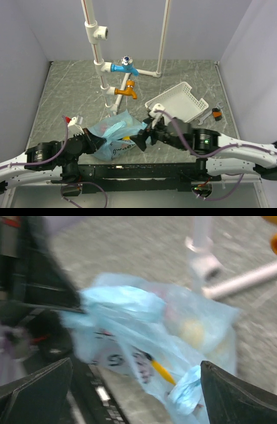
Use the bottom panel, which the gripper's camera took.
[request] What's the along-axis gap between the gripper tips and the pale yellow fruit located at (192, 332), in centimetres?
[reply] 15.8
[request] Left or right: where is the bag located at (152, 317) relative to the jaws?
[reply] right
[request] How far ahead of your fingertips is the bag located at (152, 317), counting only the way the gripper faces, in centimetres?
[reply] 7.9
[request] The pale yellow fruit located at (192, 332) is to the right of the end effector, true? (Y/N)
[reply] Y
